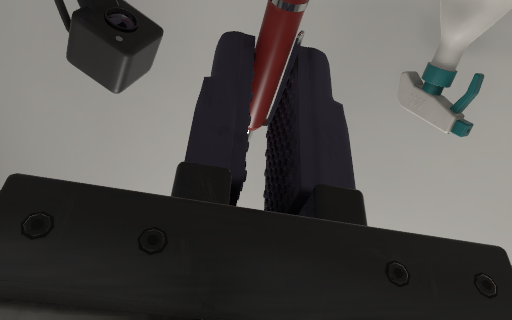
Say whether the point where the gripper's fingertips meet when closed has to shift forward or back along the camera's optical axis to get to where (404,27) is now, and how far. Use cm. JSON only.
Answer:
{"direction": "forward", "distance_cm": 43.6}

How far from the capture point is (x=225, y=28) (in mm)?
685

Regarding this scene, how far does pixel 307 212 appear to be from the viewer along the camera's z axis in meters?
0.085

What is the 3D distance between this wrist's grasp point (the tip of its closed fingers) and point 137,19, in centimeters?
5.2

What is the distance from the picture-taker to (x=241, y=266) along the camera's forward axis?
63 millimetres

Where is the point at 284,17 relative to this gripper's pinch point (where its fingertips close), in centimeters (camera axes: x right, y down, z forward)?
(0.5, -1.1, -3.1)

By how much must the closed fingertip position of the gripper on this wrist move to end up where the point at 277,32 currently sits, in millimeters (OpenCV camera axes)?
(4, -9, -28)

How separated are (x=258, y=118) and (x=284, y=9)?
0.041 meters

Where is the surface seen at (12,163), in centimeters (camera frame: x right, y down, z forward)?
(-71.7, 1.0, 112.5)

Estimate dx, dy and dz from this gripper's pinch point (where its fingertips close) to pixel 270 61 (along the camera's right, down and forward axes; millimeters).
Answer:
(2, -3, -20)

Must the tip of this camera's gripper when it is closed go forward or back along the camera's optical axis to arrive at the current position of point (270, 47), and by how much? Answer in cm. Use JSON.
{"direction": "back", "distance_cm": 2.4}

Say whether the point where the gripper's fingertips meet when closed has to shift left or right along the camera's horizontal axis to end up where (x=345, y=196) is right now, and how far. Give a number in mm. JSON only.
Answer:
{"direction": "right", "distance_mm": 17}

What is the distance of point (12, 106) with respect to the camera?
1.025 meters

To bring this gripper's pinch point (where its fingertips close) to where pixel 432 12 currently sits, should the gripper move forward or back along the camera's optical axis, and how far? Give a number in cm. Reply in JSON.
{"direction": "forward", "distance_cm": 41.4}

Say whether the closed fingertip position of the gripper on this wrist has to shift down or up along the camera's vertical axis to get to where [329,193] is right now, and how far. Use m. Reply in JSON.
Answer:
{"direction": "down", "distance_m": 0.032}

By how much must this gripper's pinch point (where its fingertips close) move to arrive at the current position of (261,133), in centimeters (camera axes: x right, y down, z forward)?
(0.8, -2.6, 60.4)

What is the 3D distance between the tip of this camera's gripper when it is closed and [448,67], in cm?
36.4

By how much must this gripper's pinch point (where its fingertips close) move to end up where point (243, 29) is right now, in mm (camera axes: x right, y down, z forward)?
(-24, -204, 542)
